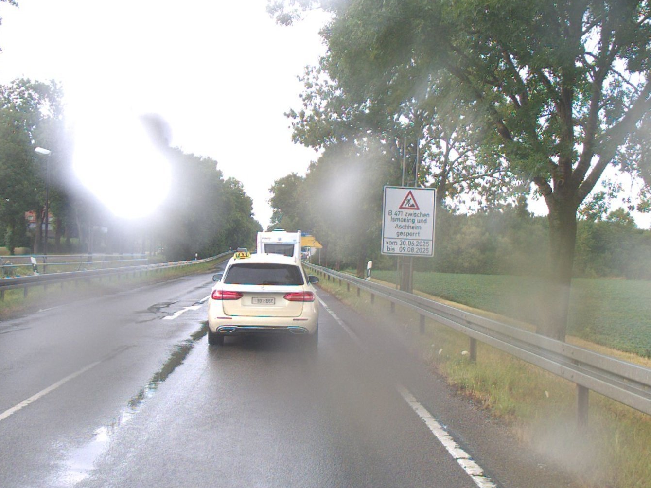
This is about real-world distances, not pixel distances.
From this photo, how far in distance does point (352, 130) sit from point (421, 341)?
2310 cm

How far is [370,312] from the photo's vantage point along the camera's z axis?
19238 mm

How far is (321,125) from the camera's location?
35.2m

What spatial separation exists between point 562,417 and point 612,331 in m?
25.6

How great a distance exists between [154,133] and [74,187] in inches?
684

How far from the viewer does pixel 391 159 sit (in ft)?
124

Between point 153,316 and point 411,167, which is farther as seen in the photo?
point 411,167

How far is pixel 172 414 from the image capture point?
7.41 metres

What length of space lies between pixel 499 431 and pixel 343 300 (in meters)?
18.8

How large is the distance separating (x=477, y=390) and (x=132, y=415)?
3757mm

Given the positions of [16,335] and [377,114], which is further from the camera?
[377,114]

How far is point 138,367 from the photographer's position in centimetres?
1040

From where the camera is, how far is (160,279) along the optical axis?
42.3m

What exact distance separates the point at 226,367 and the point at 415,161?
88.7ft

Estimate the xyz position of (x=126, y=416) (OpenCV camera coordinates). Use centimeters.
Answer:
(-186, 153, 723)

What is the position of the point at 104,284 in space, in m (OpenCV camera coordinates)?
(-9.21, 1.61, 32.34)

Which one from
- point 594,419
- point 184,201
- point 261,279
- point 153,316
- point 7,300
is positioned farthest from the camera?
point 184,201

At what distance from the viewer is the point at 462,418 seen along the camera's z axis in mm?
7471

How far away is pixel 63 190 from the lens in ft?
209

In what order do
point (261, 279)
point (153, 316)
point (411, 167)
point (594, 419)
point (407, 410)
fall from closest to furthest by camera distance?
1. point (594, 419)
2. point (407, 410)
3. point (261, 279)
4. point (153, 316)
5. point (411, 167)

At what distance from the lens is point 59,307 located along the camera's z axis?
21.0 m

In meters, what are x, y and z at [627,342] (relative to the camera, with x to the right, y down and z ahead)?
(10.32, 3.21, 27.25)

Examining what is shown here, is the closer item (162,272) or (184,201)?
(162,272)
